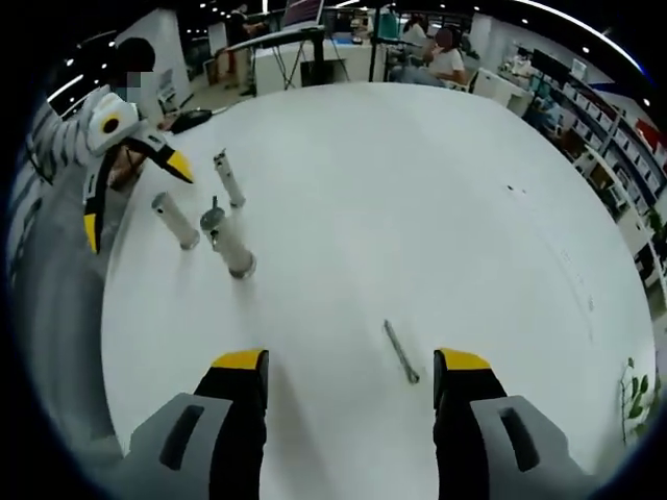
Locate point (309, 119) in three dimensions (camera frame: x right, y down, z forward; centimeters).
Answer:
(-6.0, -23.1, 32.3)

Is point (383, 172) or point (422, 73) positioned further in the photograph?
point (422, 73)

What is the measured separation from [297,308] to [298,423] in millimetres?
85

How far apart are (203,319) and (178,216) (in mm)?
94

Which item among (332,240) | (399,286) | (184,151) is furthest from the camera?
(184,151)

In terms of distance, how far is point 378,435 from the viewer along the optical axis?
0.109 metres

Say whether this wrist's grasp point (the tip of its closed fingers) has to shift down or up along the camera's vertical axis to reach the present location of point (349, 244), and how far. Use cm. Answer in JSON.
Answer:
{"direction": "up", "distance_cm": 7.1}

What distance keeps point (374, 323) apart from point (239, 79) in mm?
3877

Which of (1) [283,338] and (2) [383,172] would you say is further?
(2) [383,172]

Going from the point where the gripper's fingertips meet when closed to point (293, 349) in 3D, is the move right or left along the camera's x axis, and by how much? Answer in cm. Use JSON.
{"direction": "left", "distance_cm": 3.9}

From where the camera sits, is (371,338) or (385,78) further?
(385,78)

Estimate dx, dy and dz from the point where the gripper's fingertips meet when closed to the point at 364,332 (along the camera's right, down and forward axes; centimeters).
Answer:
(1.0, -0.6, 2.4)

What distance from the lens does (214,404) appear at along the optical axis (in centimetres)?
5.4

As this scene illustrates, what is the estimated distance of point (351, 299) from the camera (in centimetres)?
16.3

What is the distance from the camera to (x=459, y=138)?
1.037 feet

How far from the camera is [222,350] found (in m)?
0.137

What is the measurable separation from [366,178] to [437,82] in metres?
2.037

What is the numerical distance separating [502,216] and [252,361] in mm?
287

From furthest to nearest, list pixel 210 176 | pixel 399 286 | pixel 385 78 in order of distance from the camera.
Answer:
1. pixel 385 78
2. pixel 210 176
3. pixel 399 286

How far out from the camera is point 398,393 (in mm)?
126

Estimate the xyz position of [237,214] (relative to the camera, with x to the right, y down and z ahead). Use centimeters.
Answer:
(-11.0, -4.2, 20.6)

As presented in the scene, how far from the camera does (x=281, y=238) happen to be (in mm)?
191

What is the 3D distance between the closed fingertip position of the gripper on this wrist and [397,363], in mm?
38

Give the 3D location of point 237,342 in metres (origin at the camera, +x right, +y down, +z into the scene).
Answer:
(-0.079, 0.065, 0.141)

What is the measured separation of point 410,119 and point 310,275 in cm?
34.5

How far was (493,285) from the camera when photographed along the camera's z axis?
16.9 cm

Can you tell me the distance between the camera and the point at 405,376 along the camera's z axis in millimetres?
133
